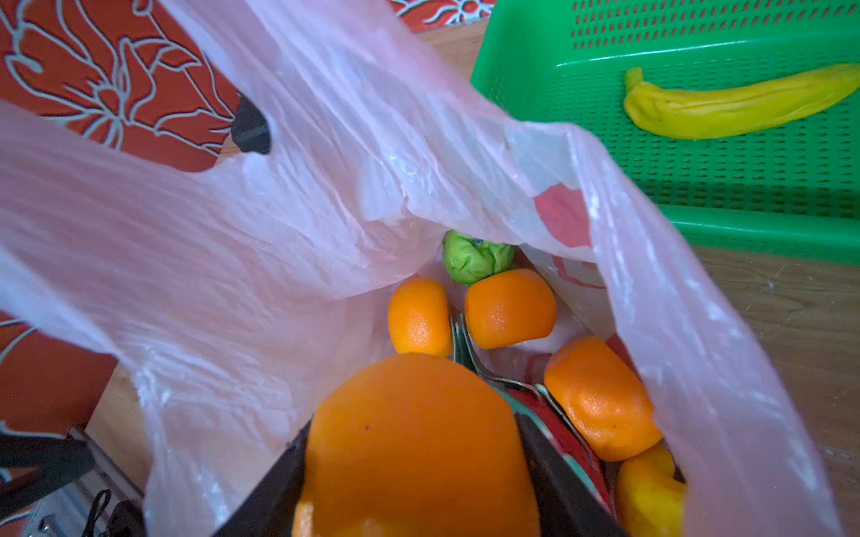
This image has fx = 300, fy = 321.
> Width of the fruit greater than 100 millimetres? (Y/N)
N
